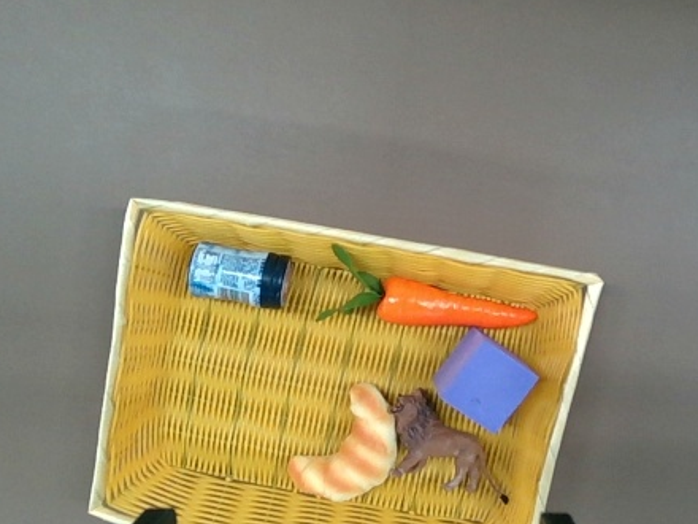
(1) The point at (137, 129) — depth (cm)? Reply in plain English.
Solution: The photo places the point at (137, 129) at a depth of 57.6cm.
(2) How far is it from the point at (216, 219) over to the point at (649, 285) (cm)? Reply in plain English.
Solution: The distance separating the point at (216, 219) and the point at (649, 285) is roughly 38.9cm.
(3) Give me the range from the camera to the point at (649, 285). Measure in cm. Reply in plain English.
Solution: Measured from the camera, the point at (649, 285) is 54.4cm away.
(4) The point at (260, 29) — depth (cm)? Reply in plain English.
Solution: The range from the camera to the point at (260, 29) is 56.2cm.
